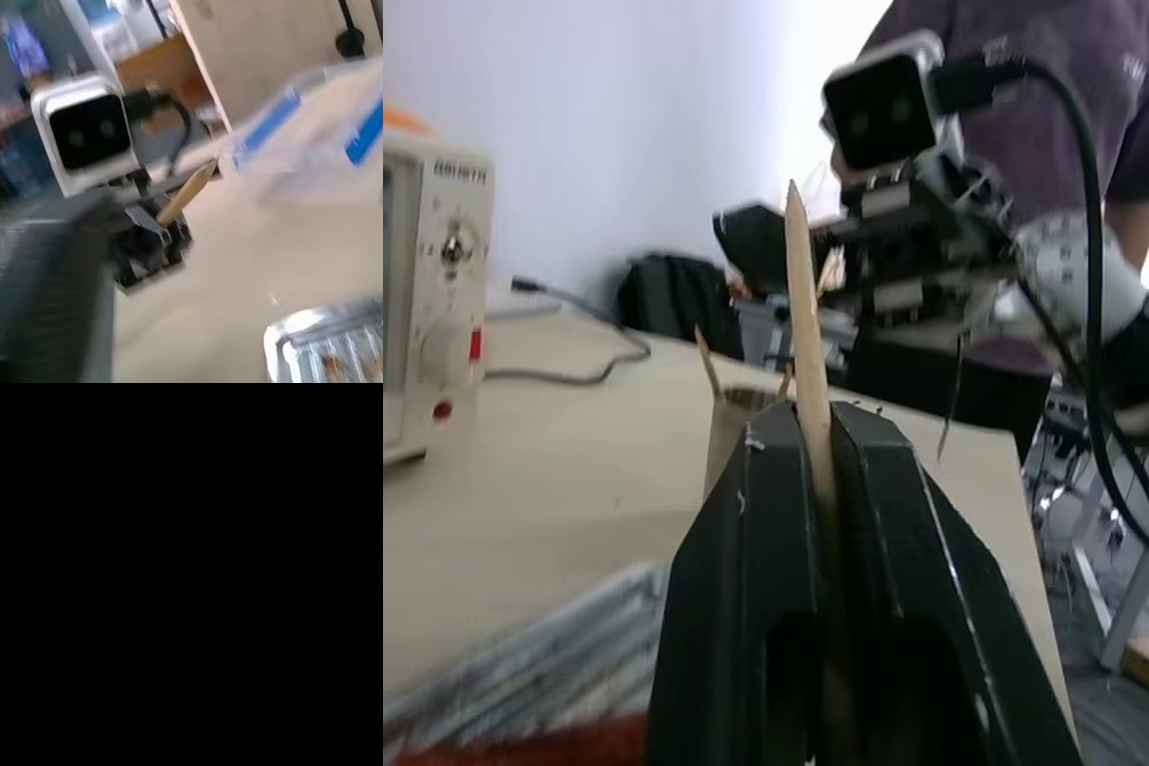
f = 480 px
Give me the range from the camera to the spot at [91, 219]. [cm] Number only.

8.5

Estimate the distance from the camera to the tray @ [336, 342]. [cm] Number only.

30.6

Checking: how far is the spot at [107, 186] from my camera right now, in cm? Number only.

28.3

Is the separation between the spot at [38, 247] and the camera under 3 cm?

No.

